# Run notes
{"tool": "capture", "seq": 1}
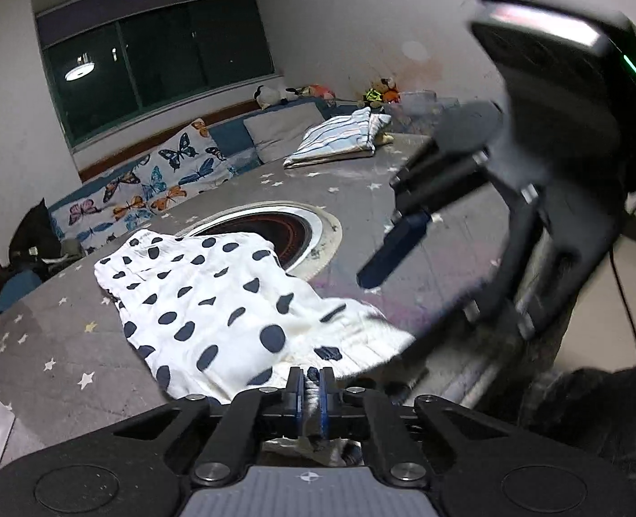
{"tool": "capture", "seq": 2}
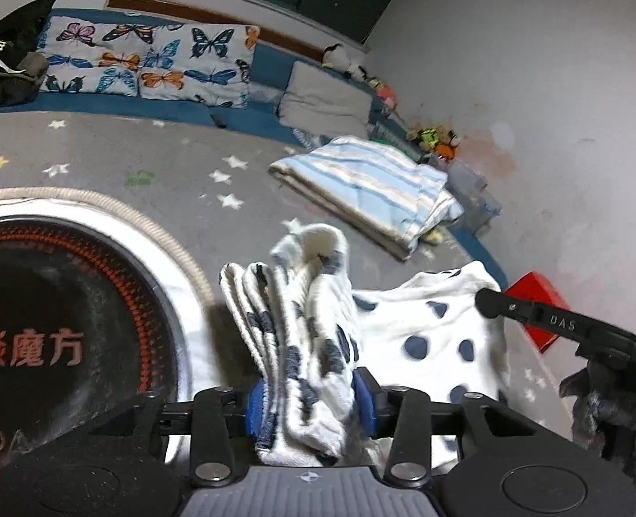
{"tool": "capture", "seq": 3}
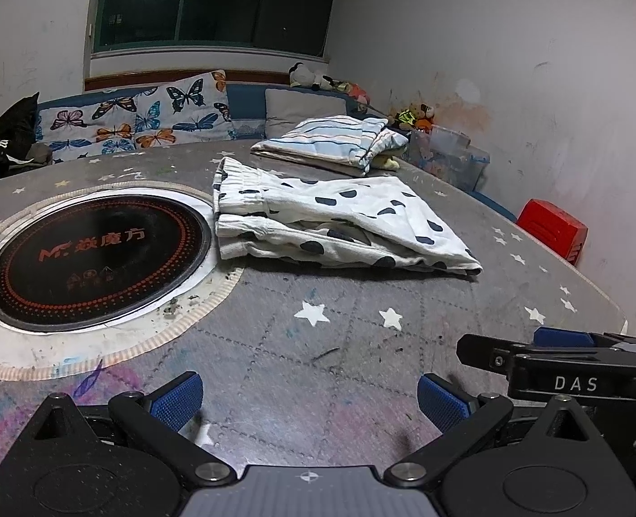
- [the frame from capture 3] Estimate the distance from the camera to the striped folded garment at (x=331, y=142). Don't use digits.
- Fifty-four centimetres
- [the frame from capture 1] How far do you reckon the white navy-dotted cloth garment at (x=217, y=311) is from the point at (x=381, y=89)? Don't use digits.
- Two hundred thirty-two centimetres
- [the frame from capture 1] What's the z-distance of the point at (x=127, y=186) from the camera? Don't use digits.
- One hundred seventy-two centimetres
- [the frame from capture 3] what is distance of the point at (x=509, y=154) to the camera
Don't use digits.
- One hundred sixty centimetres
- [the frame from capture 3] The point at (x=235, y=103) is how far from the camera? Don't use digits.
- One hundred eighty-nine centimetres
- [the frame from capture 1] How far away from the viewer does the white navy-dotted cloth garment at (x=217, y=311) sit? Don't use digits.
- Twenty-eight centimetres
